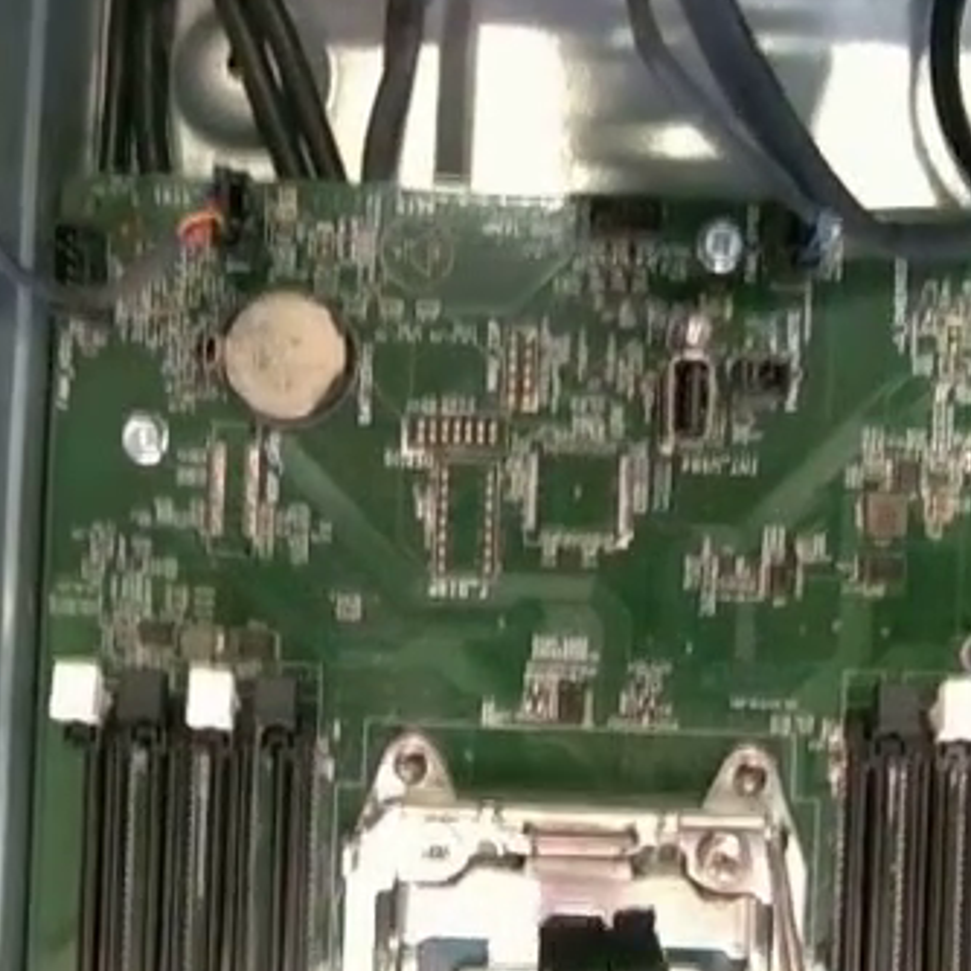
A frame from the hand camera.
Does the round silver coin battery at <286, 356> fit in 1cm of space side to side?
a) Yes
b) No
b)
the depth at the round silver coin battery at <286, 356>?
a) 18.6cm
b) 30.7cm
a)
